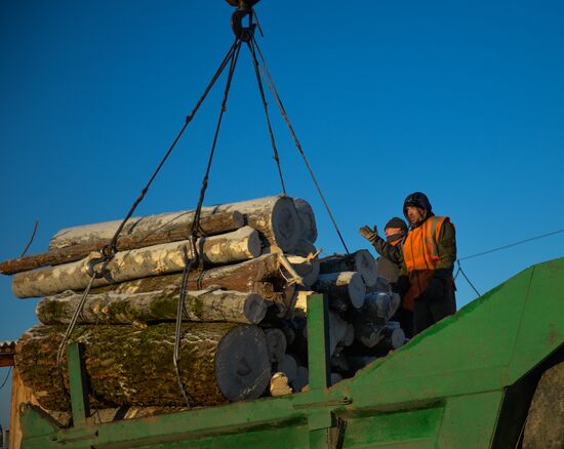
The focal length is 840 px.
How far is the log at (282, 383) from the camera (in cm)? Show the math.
Opposite edges: (280, 372), (280, 396)
Physical span ≈ 16.7 cm
Apparent span = 396 − 372 = 24 px
Distance = focal length × physical span ÷ apparent span = 840 × 16.7 ÷ 24 = 584.5 cm
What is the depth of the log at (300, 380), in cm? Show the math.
Opposite edges: (305, 366), (295, 392)
Physical span ≈ 21.4 cm
Apparent span = √((305 − 295)² + (392 − 366)²) = 28 px
Distance = focal length × physical span ÷ apparent span = 840 × 21.4 ÷ 28 = 642.0 cm
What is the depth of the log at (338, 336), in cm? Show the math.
Opposite edges: (330, 311), (331, 356)
Physical span ≈ 37.7 cm
Apparent span = √((331 − 330)² + (356 − 311)²) = 45 px
Distance = focal length × physical span ÷ apparent span = 840 × 37.7 ÷ 45 = 703.7 cm
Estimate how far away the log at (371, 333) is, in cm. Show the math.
Opposite edges: (355, 334), (383, 334)
Physical span ≈ 24.9 cm
Apparent span = 383 − 355 = 28 px
Distance = focal length × physical span ÷ apparent span = 840 × 24.9 ÷ 28 = 747.0 cm
